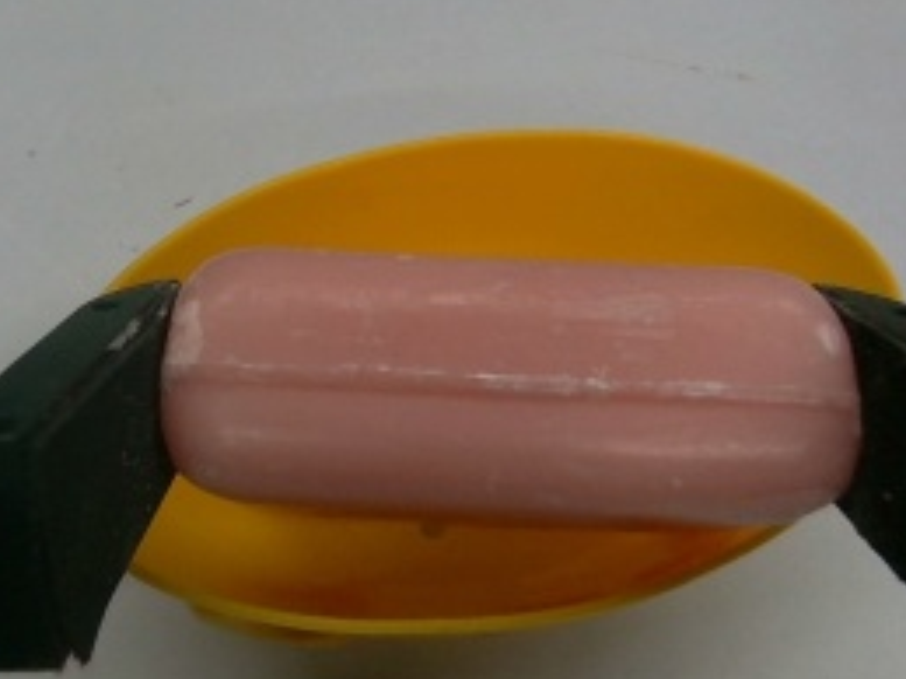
**Looking at the picture, what's the actual width of the pink soap?**
2.6 centimetres

**Which is more close to camera, the pink soap or the shallow round orange plastic bowl?**
That would be the pink soap.

**real length of the pink soap?**
Looks like 7.1 centimetres.

